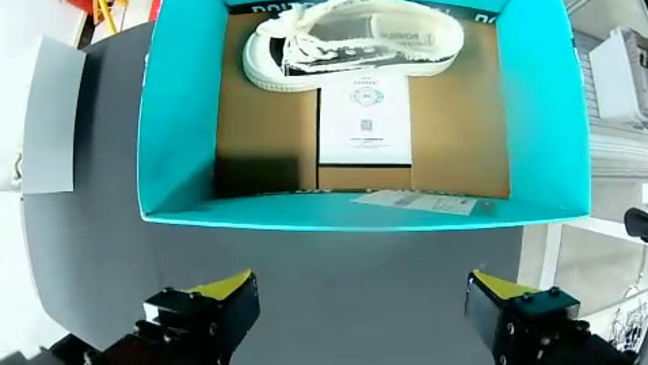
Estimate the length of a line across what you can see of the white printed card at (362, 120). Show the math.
Actual size ~ 11.0 cm
Endpoints: (320, 120), (410, 120)
Apparent size = 410 - 320 = 90 px
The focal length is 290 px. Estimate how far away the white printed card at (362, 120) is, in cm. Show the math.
Depth = focal length * actual size / apparent size = 290 * 11.0 / 90 = 35.4 cm
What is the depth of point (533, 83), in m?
0.271
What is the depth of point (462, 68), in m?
0.342
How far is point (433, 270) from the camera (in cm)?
35.3
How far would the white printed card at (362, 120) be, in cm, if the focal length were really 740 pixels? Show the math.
Depth = focal length * actual size / apparent size = 740 * 11.0 / 90 = 90.4 cm
